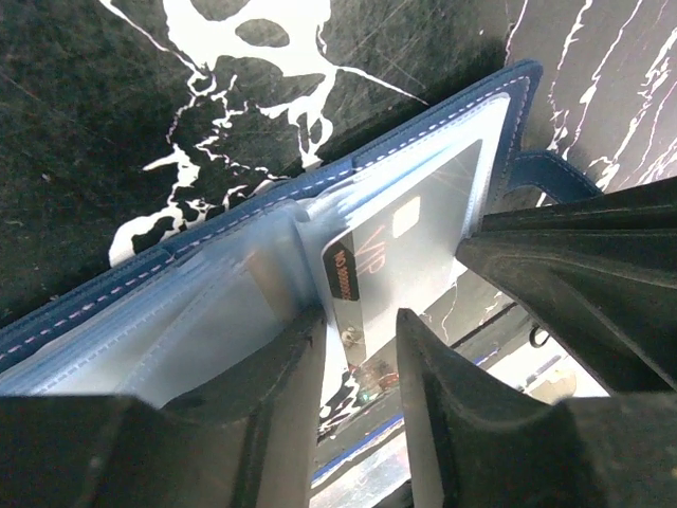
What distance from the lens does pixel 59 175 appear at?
0.075m

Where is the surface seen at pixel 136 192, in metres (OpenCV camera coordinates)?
(-0.037, -0.011, 0.085)

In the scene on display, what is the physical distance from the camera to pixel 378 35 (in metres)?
0.089

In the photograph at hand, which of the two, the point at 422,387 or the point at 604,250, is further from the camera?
the point at 604,250

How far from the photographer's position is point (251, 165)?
9.5cm

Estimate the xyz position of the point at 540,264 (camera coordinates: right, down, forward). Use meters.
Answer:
(0.062, 0.003, 0.137)

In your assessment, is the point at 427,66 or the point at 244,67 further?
the point at 427,66

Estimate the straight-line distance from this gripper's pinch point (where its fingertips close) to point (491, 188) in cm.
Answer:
6.2

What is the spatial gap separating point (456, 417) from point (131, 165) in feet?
0.219

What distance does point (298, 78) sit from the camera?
86mm

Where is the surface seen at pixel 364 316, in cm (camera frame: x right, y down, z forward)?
(0.9, 2.2, 15.7)

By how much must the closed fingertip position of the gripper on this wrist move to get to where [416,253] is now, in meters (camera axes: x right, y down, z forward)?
(0.019, -0.019, 0.000)

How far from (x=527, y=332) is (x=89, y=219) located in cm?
40.4

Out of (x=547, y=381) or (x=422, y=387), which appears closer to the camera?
(x=422, y=387)

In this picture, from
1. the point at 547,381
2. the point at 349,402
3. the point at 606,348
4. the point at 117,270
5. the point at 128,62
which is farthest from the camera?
the point at 547,381

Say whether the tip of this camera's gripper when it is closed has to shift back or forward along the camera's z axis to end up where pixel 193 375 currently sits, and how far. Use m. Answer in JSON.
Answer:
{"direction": "back", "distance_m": 0.031}

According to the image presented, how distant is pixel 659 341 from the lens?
0.123 meters

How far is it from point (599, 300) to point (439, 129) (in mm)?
71

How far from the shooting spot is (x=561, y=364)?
30.46 inches

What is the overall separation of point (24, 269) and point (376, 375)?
0.624 feet

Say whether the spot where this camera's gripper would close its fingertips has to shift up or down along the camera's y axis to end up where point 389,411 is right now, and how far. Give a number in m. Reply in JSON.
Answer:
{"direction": "down", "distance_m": 0.096}

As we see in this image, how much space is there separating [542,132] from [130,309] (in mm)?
138

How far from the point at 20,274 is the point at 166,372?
0.039 metres

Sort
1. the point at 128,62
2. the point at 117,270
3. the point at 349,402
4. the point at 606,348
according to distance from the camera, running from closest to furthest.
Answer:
the point at 128,62 → the point at 117,270 → the point at 606,348 → the point at 349,402

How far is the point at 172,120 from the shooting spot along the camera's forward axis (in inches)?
3.11

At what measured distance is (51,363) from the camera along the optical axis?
0.090m

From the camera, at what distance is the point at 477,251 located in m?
0.153
